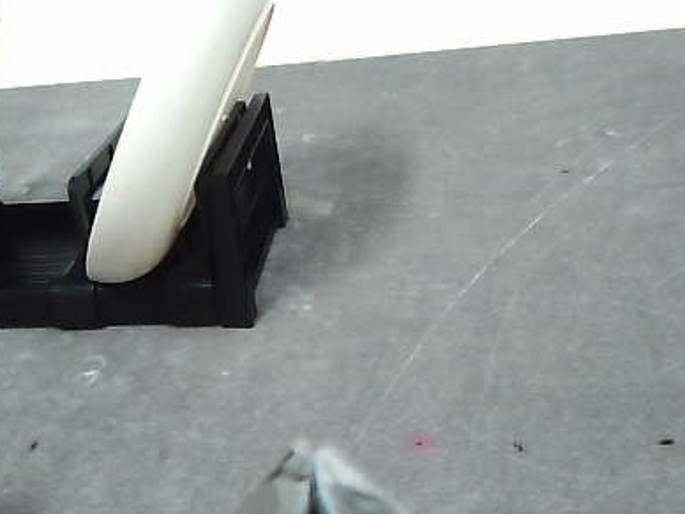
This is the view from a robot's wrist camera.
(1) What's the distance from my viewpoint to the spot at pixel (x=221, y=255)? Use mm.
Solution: ~367 millimetres
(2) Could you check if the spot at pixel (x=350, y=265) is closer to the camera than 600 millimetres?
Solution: Yes
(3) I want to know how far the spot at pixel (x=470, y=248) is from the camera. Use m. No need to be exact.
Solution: ~0.43 metres
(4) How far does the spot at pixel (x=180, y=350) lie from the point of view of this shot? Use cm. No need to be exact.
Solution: ~37 centimetres
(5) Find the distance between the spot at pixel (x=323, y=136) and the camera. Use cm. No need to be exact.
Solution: ~59 centimetres
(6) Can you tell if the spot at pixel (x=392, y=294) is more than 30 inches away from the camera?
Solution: No
